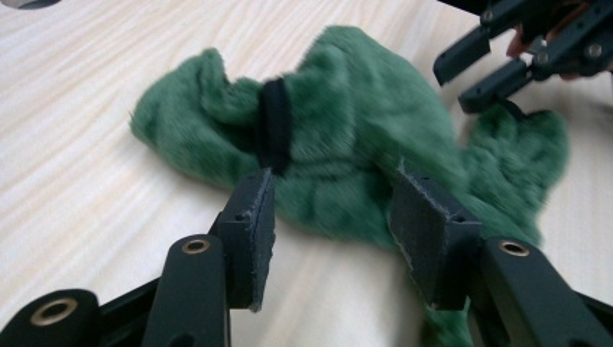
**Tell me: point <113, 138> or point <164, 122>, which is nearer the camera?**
point <164, 122>

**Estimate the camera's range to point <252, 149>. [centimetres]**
17.4

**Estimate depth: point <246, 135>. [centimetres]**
17.6

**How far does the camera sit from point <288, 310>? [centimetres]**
16.2

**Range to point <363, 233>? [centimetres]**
17.0

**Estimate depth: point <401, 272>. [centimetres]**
18.1

